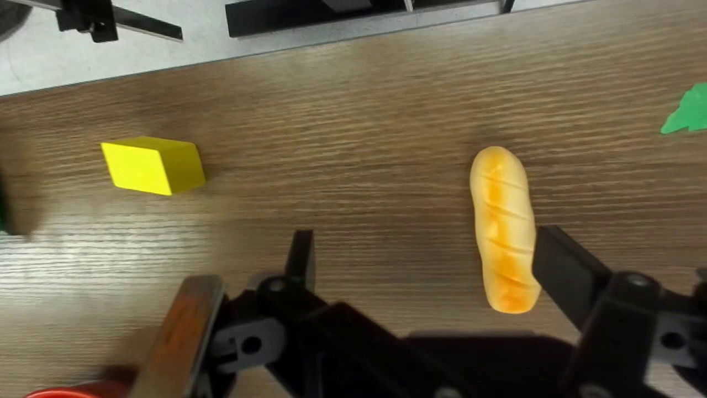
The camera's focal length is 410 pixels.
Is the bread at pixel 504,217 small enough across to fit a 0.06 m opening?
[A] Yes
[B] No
A

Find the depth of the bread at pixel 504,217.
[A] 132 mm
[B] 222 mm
B

